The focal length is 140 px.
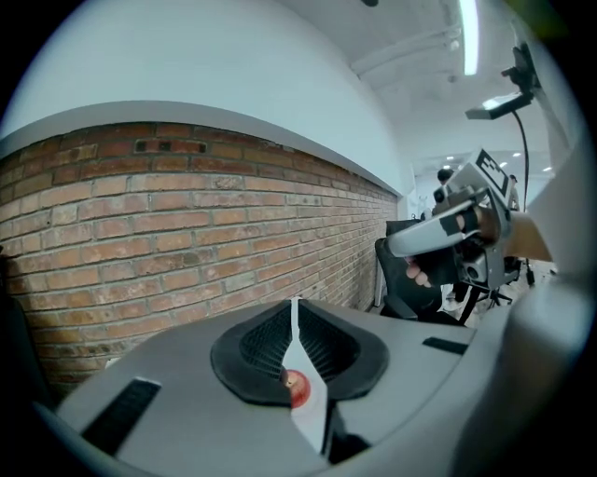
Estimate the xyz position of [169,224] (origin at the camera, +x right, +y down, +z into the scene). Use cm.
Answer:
(-35.5, -2.6, 31.1)

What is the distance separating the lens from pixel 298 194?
0.631 m

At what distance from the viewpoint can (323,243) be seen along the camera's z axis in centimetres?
75.8

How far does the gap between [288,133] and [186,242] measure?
48.8cm

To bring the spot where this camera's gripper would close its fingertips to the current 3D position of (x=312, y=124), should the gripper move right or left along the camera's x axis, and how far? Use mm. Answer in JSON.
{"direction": "right", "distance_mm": 59}

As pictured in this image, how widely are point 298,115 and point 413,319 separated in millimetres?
879

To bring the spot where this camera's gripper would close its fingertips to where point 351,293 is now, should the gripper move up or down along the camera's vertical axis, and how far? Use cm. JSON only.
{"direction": "down", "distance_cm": 41.5}

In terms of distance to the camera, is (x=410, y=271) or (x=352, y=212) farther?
(x=352, y=212)

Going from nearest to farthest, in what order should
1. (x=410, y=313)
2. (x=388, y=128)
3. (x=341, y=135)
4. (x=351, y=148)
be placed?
(x=410, y=313) < (x=341, y=135) < (x=351, y=148) < (x=388, y=128)

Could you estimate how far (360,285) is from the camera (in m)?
1.146

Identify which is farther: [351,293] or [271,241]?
[351,293]

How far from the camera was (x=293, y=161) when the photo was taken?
1.980 feet

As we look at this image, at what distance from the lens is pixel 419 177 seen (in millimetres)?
2670

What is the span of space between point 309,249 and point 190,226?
50.5cm

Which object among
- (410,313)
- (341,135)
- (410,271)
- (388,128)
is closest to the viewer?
(410,271)

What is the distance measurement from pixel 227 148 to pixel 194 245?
0.337 meters

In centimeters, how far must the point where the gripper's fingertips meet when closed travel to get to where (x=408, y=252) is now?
10.6

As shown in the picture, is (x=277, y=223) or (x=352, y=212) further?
(x=352, y=212)

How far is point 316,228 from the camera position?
2.362ft

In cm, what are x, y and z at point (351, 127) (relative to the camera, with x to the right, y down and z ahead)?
(34.7, -68.7, 73.4)

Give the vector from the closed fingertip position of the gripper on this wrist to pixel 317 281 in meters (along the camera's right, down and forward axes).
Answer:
(0.105, 0.205, 0.624)

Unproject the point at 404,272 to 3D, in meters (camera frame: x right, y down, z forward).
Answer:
(0.737, 0.262, 0.807)

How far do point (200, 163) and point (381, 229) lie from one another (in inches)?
70.90

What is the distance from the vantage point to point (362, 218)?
44.34 inches

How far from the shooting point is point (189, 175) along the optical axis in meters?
0.340

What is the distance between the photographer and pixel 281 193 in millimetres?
568

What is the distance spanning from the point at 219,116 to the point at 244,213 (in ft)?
1.025
